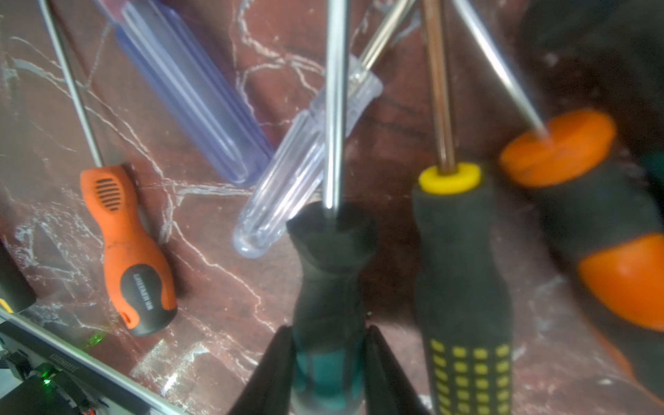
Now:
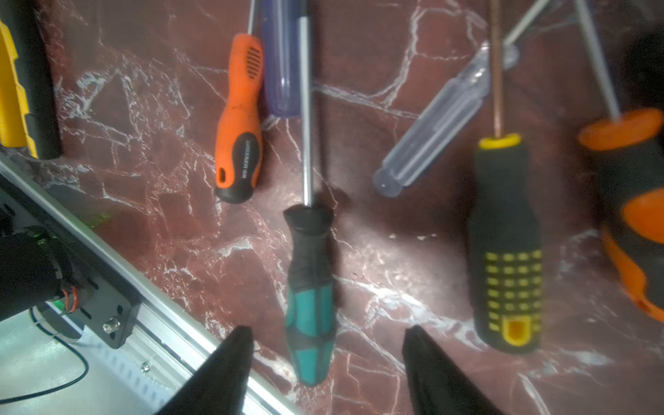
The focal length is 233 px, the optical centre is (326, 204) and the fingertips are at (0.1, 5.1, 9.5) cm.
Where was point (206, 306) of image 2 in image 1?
[199, 406]
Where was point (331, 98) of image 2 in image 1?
[203, 196]
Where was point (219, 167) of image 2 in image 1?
[119, 311]
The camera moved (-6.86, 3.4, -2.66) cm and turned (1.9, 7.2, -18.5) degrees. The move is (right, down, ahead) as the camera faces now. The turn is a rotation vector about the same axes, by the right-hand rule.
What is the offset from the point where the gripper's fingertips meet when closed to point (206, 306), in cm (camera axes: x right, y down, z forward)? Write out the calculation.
Same point in image 1: (199, 406)
Lens distortion: small
Corrected for the turn = (199, 406) rotated by (-1.9, -7.2, 18.5) degrees = (85, 379)
Parallax in x = 85 - 206 = -121 px
Pixels from centre = 85 - 326 = -241 px
Depth = (focal length * move right - pixels from centre * move ahead) / parallax = (233 * (-6.86) - (-241) * (-2.66)) / (-121) = (-1598.38 - 641.06) / (-121) = -2239.44 / (-121) = 18.5 cm
Right of the camera: about -9.6 cm
Down from the camera: about 7.6 cm
Offset = (right, down, depth) - fingertips = (-9.6, 7.6, 18.5) - (0.1, 5.1, 9.5) = (-9.7, 2.5, 9.0) cm
Is that point where the fingertips would close? no
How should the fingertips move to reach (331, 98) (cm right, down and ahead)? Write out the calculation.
Same point in image 1: (203, 196)
Lens distortion: small
Corrected for the turn = (203, 196) rotated by (-1.9, -7.2, 18.5) degrees = (172, 157)
Parallax in x = 172 - 331 = -159 px
Pixels from centre = 172 - 326 = -154 px
Depth = (focal length * move right - pixels from centre * move ahead) / parallax = (233 * (-6.86) - (-154) * (-2.66)) / (-159) = (-1598.38 - 409.64) / (-159) = -2008.02 / (-159) = 12.6 cm
Right of the camera: about 0.2 cm
Down from the camera: about -5.4 cm
Offset = (right, down, depth) - fingertips = (0.2, -5.4, 12.6) - (0.1, 5.1, 9.5) = (0.1, -10.5, 3.1) cm
Is that point where the fingertips would close? no
